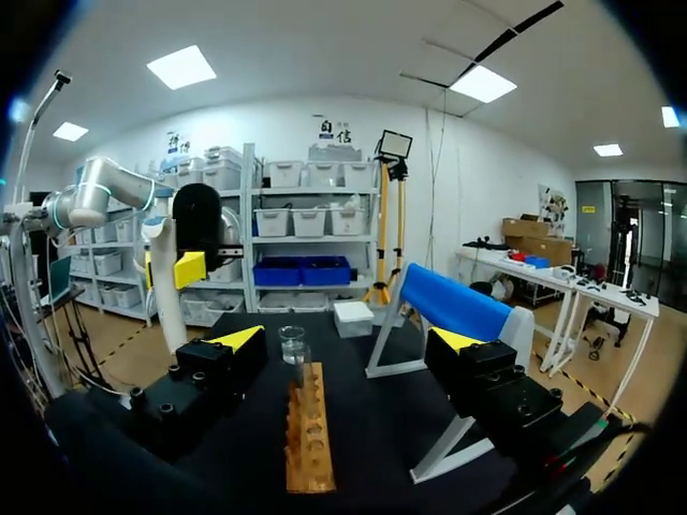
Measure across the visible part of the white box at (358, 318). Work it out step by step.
True span ≈ 11.1 cm
Edges: (335, 321), (373, 317)
Span in the image = √((373 - 335)² + (321 - 317)²) = 38 px
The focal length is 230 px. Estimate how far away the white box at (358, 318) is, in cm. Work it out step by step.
Depth = focal length · true span / span in the image = 230 · 11.1 / 38 = 67.2 cm
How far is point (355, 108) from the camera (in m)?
2.321
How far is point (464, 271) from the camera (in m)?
2.783
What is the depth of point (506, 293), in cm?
240.9
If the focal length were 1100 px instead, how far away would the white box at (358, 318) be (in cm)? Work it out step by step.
Depth = focal length · true span / span in the image = 1100 · 11.1 / 38 = 321.3 cm
